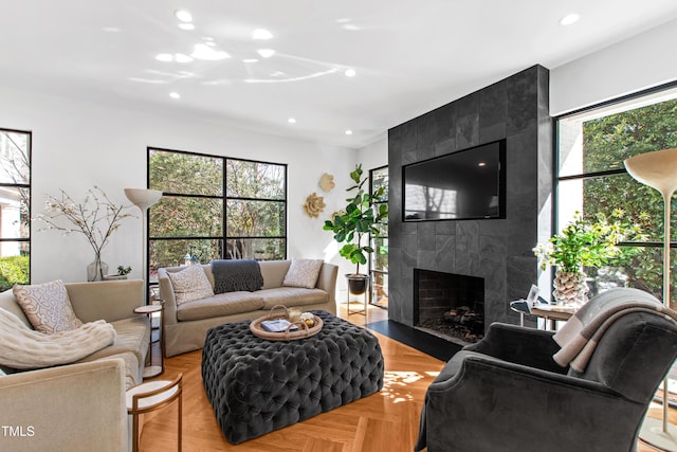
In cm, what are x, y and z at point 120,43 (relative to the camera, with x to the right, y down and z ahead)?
(-170, -141, 237)

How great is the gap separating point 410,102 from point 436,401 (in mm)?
3068

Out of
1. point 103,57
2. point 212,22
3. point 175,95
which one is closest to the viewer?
point 212,22

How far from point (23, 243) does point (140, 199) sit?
1.42 metres

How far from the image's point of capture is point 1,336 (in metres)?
1.59

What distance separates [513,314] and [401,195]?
2005 millimetres

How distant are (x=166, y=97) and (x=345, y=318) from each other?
361 centimetres

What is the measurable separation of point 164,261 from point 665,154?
190 inches

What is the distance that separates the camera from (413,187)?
400 cm

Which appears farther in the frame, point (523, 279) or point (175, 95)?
point (175, 95)

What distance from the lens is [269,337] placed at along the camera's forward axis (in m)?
2.24

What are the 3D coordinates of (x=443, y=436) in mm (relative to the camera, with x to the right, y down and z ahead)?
(521, 1042, 1509)

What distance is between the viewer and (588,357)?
1.34 metres

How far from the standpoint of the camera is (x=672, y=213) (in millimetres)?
2199

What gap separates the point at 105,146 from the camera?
144 inches

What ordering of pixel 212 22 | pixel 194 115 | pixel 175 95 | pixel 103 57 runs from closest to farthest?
1. pixel 212 22
2. pixel 103 57
3. pixel 175 95
4. pixel 194 115

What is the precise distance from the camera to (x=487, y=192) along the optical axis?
3094mm

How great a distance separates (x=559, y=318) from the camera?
2070 millimetres

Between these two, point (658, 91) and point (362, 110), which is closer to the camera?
point (658, 91)

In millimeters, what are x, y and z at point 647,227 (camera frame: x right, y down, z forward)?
(2331, 8, 2297)

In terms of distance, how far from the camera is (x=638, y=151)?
235 centimetres

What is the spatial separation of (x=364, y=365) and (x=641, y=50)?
3091mm

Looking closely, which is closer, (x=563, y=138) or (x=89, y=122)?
(x=563, y=138)
